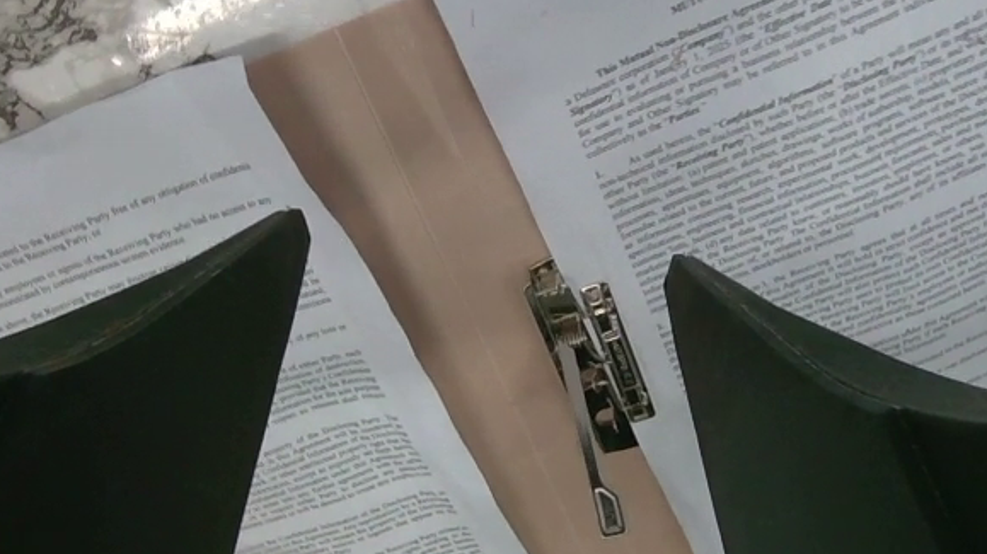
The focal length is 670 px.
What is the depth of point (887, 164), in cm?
23.8
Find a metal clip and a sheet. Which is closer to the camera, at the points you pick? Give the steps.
Metal clip: at (583, 334), depth ~ 25.5 cm
Sheet: at (762, 58), depth ~ 22.0 cm
Comparison: 22.0 < 25.5
Closer to the camera: sheet
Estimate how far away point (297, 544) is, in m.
0.29
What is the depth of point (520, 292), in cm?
25.0
